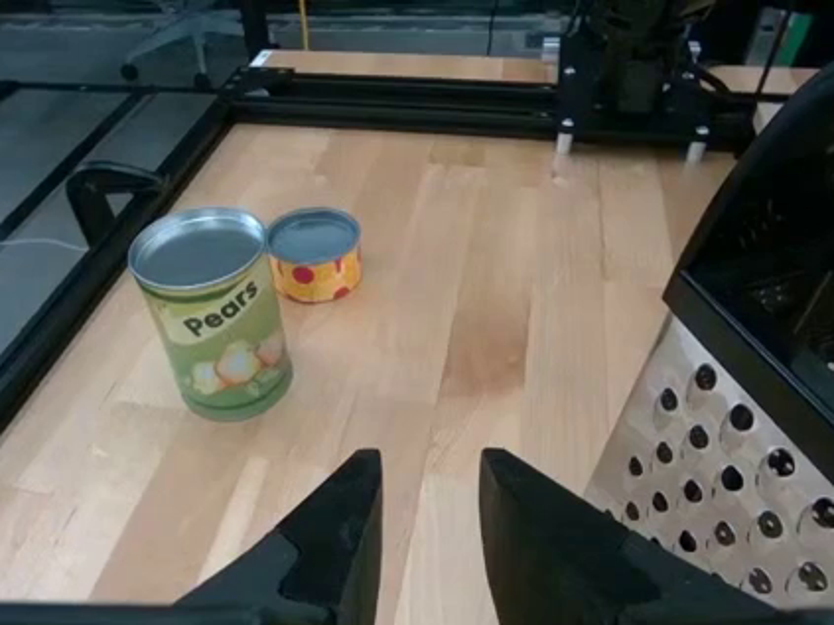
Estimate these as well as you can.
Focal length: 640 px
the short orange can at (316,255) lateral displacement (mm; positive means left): 45
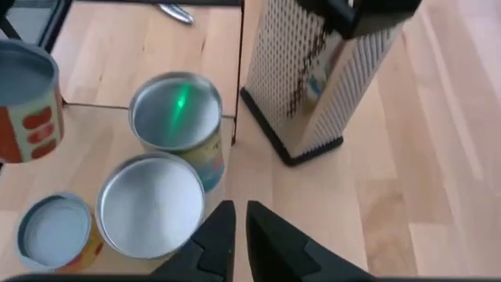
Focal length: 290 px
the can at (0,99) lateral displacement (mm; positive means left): 133
